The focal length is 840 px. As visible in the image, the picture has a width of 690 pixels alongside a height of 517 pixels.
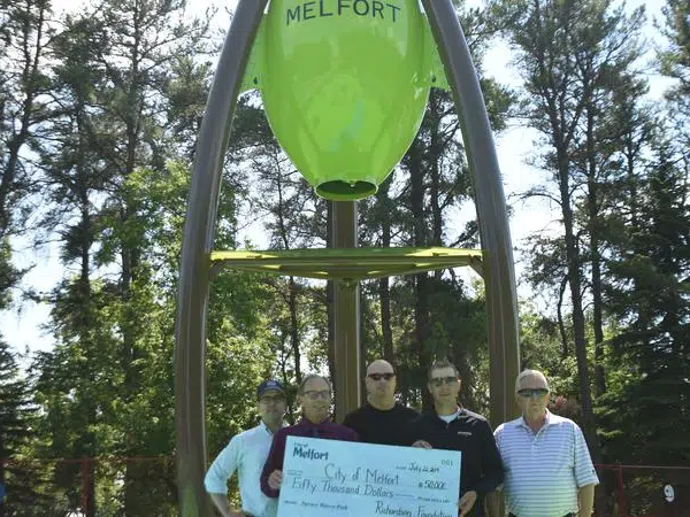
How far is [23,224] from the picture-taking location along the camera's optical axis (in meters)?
25.2

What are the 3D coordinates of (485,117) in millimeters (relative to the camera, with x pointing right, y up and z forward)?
(839, 839, 4980)

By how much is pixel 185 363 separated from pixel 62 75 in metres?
21.6

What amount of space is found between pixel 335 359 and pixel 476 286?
23489 mm

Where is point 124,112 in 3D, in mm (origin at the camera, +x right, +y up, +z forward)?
(-6742, 4488, 25508)

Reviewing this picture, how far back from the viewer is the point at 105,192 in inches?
1068

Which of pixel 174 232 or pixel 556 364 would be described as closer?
pixel 174 232

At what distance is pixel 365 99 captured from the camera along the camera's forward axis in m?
5.06

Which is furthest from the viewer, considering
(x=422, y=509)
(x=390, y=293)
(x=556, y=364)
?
(x=556, y=364)

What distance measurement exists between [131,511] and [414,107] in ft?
41.6

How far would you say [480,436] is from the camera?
3.86 m

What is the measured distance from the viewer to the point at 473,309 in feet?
84.5

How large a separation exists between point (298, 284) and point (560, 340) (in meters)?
12.0

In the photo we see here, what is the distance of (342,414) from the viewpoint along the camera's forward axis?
20.8ft

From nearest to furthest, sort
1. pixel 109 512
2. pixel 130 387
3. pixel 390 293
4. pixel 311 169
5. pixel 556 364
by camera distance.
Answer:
pixel 311 169
pixel 109 512
pixel 130 387
pixel 390 293
pixel 556 364

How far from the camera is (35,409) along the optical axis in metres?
27.5

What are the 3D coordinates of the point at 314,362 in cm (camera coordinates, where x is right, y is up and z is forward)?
(-126, -429, 3443)

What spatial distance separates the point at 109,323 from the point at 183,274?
18.7 meters

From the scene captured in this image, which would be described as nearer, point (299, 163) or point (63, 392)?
point (299, 163)

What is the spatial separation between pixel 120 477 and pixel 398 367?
38.2 ft

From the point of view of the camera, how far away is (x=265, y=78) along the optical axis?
538cm

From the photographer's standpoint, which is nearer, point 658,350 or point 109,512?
point 109,512

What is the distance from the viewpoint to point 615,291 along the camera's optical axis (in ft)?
81.9
